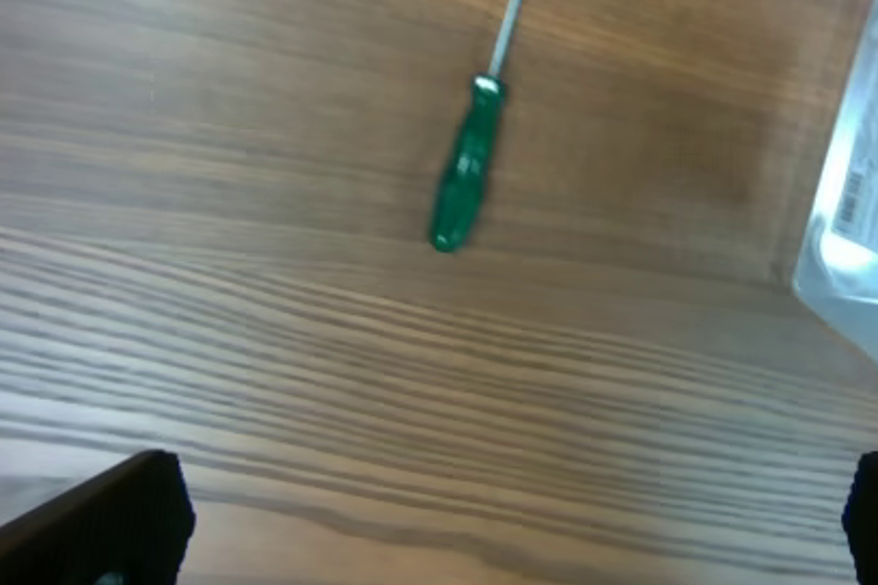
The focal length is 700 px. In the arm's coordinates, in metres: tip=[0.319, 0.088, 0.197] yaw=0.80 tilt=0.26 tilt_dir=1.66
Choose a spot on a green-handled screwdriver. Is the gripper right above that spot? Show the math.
Green-handled screwdriver: at (467, 167)
Going straight down, the gripper lands at: (437, 196)
Offset right in the picture ≈ 0.012 m
Offset up in the picture ≈ 0.012 m
Picture right, in the arm's axes = (cos(yaw), sin(yaw)) = (cos(0.80), sin(0.80)) = (0.697, 0.717)
Picture up, in the arm's axes = (-sin(yaw), cos(yaw)) = (-0.717, 0.697)
Move = offset right × picture right + offset up × picture up = 0.012 × (0.697, 0.717) + 0.012 × (-0.717, 0.697) = (0.000, 0.017) m
Goal = tip + move = (0.319, 0.088) + (0.000, 0.017) = (0.319, 0.105) m
Length of the move = √(0.000² + 0.017²) = 0.017 m
Lined up (within 0.02 m)? 0.017 < 0.02, so yes
